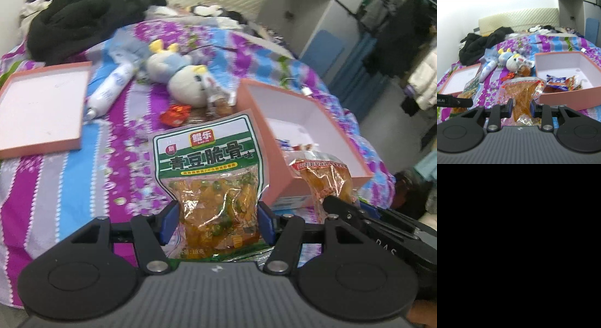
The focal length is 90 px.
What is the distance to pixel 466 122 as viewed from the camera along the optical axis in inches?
2.26

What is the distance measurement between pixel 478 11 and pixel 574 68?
7.570 feet

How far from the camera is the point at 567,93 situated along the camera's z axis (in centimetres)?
25.5

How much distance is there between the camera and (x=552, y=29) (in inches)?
51.02

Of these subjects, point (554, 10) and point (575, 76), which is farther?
point (554, 10)

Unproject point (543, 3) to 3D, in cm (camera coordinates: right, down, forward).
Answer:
(53.3, -174.3, 149.9)

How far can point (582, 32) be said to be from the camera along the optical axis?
146.7cm

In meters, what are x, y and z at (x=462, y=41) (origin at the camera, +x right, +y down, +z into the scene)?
(-1.298, -0.923, 1.722)

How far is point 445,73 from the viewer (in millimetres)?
803

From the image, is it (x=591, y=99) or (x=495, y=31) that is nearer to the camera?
(x=591, y=99)

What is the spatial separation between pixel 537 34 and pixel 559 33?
357 millimetres

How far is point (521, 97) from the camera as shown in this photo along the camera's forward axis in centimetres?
15.0

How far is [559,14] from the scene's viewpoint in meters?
1.573

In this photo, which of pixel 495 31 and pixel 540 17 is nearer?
pixel 495 31

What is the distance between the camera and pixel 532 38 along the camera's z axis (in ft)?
2.695

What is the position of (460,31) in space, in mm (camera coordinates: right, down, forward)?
(-1401, -1183, 1671)

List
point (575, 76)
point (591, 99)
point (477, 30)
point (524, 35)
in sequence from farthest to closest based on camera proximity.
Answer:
point (477, 30)
point (524, 35)
point (575, 76)
point (591, 99)

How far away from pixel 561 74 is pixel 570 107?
0.912 feet

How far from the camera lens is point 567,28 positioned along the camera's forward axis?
68.48 inches

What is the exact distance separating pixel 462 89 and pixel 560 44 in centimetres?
90.4

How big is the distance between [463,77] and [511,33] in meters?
0.913

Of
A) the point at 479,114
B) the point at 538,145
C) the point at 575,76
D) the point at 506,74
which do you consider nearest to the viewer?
the point at 538,145

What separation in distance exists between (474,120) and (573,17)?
2541 millimetres
